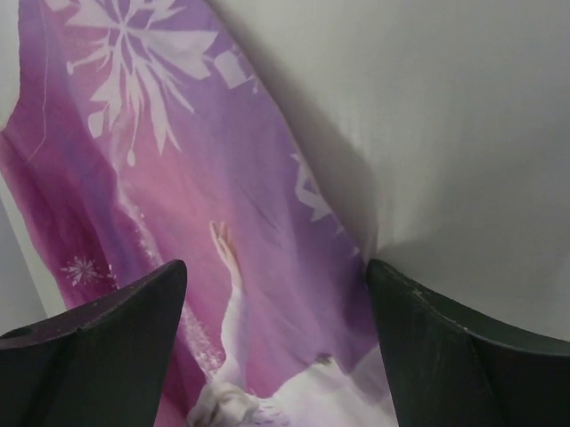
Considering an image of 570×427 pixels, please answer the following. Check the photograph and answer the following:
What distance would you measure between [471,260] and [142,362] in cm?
10.9

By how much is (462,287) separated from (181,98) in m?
0.159

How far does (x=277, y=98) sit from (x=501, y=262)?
10.3 centimetres

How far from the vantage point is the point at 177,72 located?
179 millimetres

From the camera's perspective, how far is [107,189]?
0.916ft

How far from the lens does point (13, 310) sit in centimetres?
68.2

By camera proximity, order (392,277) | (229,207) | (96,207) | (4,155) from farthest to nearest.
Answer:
(4,155), (96,207), (229,207), (392,277)

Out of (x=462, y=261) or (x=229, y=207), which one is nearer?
(x=462, y=261)

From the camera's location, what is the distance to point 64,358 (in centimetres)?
6.3

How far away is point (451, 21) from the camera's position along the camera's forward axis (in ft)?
0.320

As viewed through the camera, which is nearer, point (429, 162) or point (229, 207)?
point (429, 162)

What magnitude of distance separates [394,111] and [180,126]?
0.122 metres

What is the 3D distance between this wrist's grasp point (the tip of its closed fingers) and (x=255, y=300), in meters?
0.064

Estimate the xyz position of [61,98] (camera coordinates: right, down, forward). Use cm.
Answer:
(-18.0, -9.5, 27.8)

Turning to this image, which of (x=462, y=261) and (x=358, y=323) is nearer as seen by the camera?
(x=462, y=261)

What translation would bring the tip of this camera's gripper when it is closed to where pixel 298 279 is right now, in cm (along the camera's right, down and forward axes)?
(1.1, 1.1, 2.5)

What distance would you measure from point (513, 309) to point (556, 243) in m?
0.027

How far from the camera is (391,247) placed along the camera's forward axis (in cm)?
13.5

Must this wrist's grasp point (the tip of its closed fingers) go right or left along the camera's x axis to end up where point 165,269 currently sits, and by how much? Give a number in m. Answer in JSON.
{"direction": "left", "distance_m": 0.039}

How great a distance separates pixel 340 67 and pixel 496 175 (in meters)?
0.063

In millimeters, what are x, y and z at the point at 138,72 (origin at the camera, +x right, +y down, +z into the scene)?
(-85, -83, 200)

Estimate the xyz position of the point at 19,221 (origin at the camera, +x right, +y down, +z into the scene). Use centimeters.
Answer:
(-42.1, 0.7, 54.6)

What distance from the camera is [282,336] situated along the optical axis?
0.656ft

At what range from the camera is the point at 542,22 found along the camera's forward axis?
86 mm

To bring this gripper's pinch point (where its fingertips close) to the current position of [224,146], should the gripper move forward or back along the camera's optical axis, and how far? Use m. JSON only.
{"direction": "forward", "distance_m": 0.026}

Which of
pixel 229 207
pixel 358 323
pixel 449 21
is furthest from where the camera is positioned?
pixel 229 207

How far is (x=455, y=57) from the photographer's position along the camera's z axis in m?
0.100
